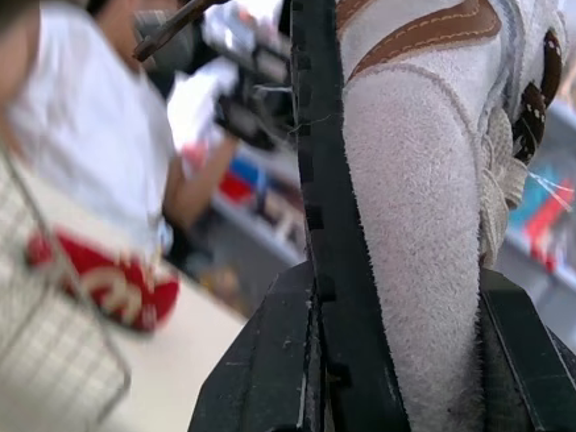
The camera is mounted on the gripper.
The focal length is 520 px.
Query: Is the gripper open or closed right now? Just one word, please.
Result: Open
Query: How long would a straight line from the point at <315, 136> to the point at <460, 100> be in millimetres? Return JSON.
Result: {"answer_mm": 26}
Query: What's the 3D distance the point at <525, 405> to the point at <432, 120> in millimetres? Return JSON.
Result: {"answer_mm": 47}
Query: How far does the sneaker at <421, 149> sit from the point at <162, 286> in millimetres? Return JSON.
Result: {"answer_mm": 521}
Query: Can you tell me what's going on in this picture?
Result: A close-up shows a pale suede shoe with brown trim at a black gripper, with a blurry, cluttered room tilted behind it.
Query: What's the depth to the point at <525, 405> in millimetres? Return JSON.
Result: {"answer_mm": 57}
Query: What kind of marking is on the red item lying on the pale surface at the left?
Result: It has a blurry, pale, curvy marking that looks a bit like lettering.
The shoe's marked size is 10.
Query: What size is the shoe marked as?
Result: The shoe is marked as size 10.
